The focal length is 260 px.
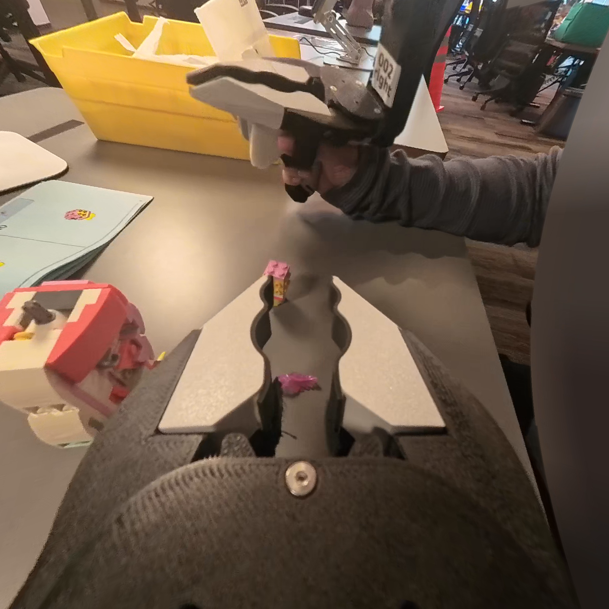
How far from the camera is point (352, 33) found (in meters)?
1.335

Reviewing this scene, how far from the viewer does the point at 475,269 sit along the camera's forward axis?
1318 mm

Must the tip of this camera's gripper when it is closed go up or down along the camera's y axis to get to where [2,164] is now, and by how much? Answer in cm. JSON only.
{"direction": "up", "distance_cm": 14.8}

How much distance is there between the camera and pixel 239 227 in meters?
0.279

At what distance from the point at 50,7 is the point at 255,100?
20.208 feet

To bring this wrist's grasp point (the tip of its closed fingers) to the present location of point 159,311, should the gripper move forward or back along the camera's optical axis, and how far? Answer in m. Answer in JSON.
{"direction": "forward", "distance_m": 0.049}

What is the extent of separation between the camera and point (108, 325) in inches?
4.01

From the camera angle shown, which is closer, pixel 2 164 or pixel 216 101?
pixel 216 101

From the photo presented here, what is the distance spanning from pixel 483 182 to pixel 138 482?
1.215ft

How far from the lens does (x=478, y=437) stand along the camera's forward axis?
6.1 cm

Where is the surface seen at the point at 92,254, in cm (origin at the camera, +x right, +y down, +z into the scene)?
(-18.8, -4.5, 22.6)

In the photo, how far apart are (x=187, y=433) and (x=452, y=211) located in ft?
1.101

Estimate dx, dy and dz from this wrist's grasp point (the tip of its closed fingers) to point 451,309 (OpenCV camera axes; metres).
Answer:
(0.136, 0.019, 0.084)

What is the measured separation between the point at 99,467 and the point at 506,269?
1.717 m

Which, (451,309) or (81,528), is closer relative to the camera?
(81,528)

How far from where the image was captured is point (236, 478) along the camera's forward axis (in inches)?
1.96

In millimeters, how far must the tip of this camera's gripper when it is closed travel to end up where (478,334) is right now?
171

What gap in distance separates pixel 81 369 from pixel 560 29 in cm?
475.2

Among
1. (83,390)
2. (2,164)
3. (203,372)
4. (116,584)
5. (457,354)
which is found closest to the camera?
(116,584)

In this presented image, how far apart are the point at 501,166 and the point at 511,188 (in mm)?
27

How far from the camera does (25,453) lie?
137 mm

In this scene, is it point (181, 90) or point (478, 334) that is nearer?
point (478, 334)

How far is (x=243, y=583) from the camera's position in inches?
1.51

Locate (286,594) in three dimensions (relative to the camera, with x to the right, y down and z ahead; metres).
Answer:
(-0.003, 0.043, 0.038)

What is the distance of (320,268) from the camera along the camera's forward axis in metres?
0.251

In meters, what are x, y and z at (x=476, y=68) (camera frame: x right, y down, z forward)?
(2.487, -3.424, 3.700)

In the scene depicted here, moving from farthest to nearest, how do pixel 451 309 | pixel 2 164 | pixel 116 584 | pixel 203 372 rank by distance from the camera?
pixel 2 164
pixel 451 309
pixel 203 372
pixel 116 584
